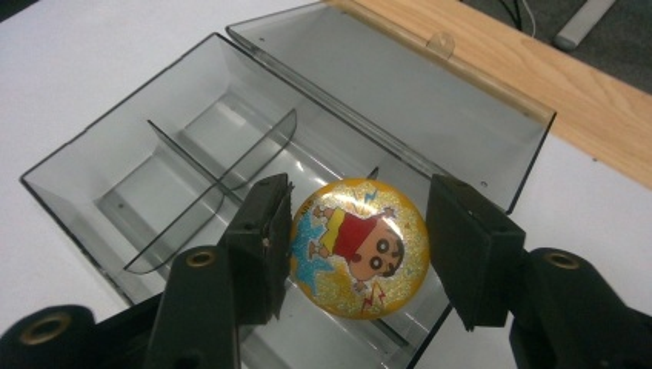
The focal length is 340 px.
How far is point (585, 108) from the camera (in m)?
0.243
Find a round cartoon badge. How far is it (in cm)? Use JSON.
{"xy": [360, 257], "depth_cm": 8.2}
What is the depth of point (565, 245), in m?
0.183
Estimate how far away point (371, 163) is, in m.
0.182
